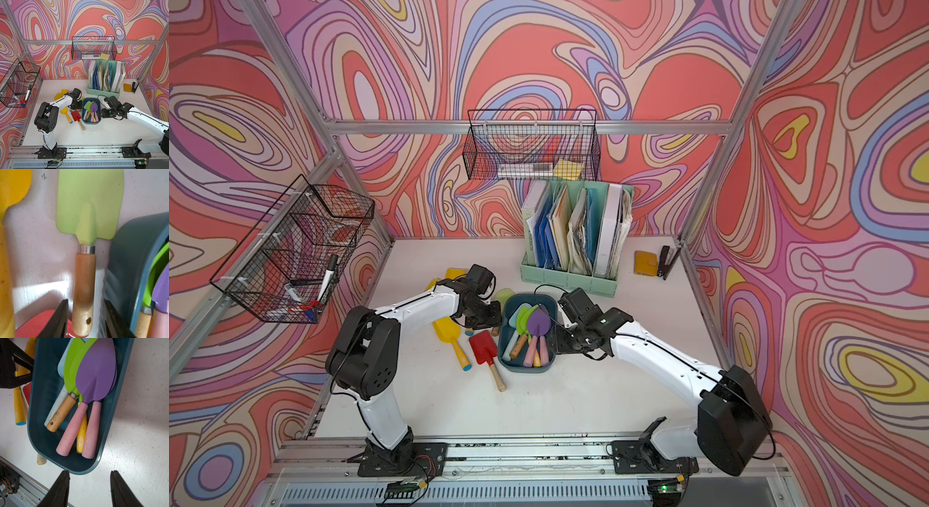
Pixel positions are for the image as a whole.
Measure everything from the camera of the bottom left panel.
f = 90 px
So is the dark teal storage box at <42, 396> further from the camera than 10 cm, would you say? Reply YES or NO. YES
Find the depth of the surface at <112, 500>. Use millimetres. 86 mm
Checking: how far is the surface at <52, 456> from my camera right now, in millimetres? 195 mm
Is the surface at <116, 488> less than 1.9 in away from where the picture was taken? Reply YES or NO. NO
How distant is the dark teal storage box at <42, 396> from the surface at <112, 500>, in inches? 8.3 in
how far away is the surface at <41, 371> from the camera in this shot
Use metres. 0.201 m
